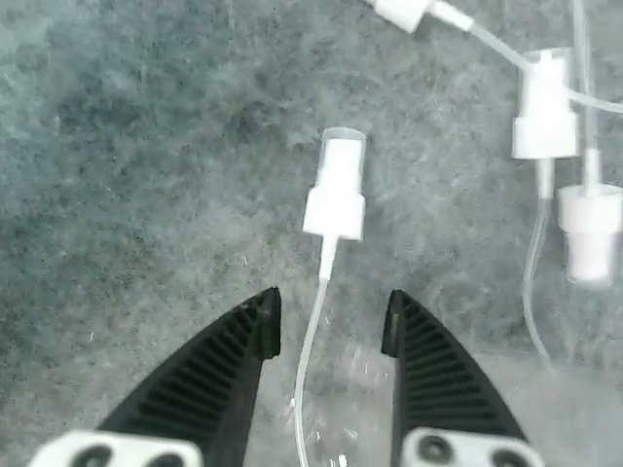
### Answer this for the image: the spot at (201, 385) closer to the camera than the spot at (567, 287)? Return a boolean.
true

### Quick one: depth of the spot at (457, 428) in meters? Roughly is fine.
0.08

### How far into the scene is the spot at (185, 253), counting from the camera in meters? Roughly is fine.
0.19

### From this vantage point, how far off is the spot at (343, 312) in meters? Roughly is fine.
0.20

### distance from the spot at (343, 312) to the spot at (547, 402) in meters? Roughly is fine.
0.11

